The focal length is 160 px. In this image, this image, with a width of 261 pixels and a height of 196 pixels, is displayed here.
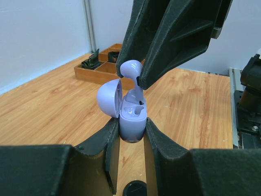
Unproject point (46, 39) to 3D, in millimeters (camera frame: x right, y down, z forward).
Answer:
(-370, -257, 675)

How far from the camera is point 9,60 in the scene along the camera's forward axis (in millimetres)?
566

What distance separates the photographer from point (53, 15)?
2.213 feet

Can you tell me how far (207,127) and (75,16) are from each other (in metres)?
0.78

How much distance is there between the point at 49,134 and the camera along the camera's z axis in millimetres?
388

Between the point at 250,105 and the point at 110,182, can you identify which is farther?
the point at 250,105

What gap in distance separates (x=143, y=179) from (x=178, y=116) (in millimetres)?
206

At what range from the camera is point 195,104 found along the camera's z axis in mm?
483

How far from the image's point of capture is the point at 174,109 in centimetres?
46.2

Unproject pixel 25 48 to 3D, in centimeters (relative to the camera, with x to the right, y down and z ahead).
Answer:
(-41.3, -19.7, 60.4)

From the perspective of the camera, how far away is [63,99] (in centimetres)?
51.1

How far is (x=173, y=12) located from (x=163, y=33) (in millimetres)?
14

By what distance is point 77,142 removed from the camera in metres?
0.37

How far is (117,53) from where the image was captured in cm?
67.1

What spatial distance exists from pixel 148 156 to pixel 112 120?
42 mm

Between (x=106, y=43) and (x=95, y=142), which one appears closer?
(x=95, y=142)

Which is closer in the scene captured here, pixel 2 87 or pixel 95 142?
pixel 95 142

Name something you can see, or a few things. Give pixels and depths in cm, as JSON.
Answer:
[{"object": "open lavender charging case", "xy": [131, 123], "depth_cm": 11.1}, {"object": "earbud", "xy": [131, 70], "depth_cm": 11.0}]
